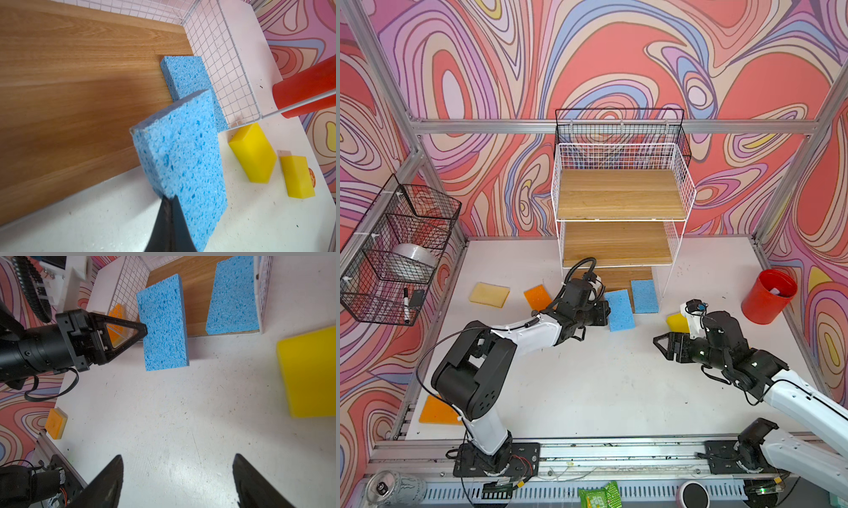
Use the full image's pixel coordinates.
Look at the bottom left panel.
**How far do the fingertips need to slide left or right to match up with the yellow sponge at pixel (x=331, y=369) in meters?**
right: 0.155

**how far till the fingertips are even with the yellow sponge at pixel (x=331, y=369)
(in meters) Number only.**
0.066

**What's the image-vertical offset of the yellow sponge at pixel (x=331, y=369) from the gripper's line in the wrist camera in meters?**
up: 0.035

